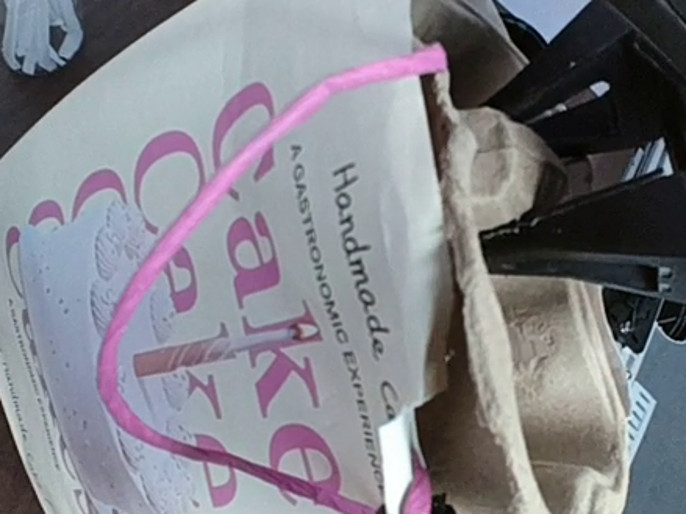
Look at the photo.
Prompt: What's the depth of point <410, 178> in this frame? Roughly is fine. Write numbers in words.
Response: ninety-three millimetres

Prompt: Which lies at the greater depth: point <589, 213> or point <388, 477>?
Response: point <589, 213>

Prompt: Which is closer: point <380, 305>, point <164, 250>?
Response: point <380, 305>

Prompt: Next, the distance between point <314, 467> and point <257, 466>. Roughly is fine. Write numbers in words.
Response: twenty-two millimetres

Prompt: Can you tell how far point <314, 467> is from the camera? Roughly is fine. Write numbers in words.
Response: one hundred eighteen millimetres

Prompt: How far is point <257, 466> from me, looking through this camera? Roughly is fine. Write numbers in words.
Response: one hundred thirty-one millimetres

